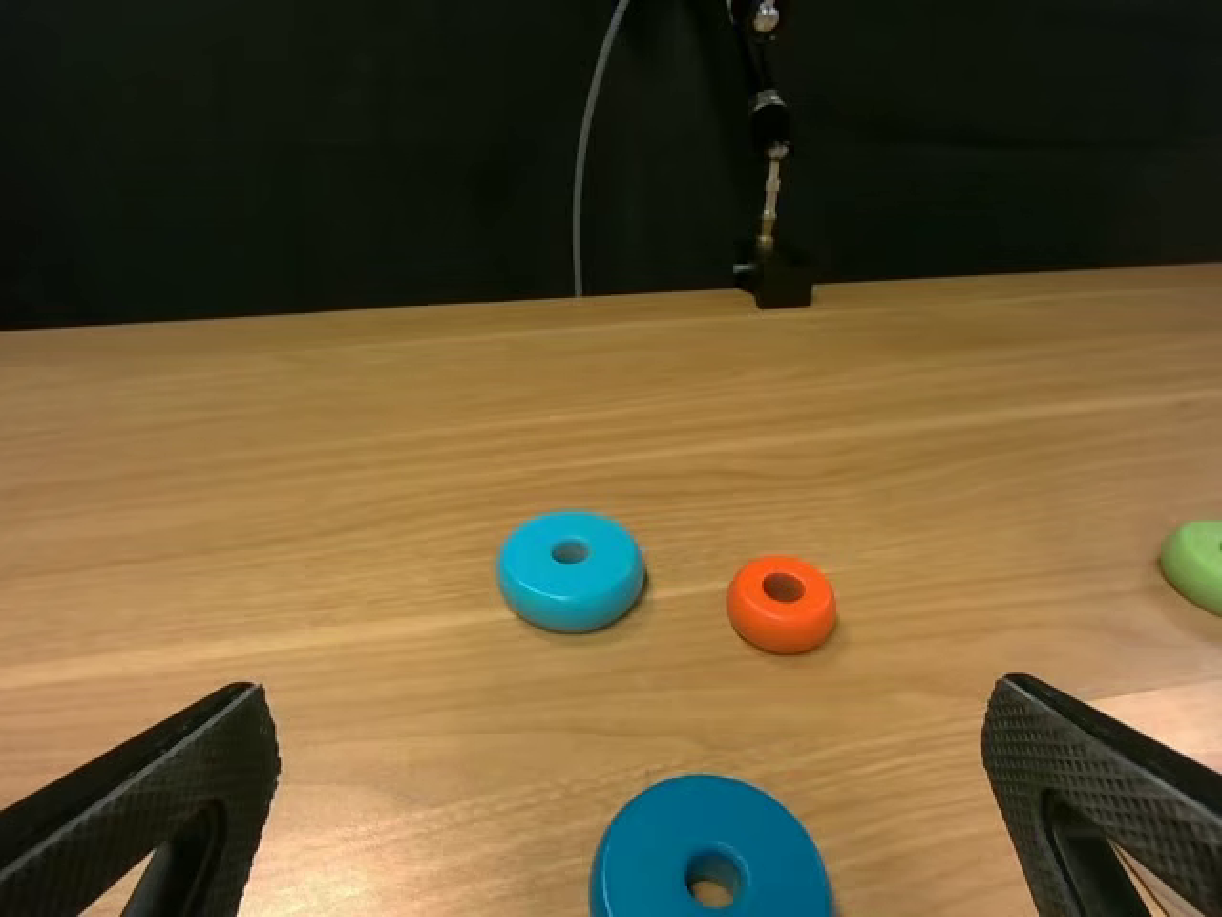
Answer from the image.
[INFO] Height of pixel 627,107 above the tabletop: 0.13 metres.
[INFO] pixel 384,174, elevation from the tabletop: 0.08 metres.
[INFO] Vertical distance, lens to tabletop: 0.22 metres.
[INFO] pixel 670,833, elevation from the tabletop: 0.02 metres.
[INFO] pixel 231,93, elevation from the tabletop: 0.14 metres.
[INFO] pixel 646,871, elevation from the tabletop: 0.02 metres.
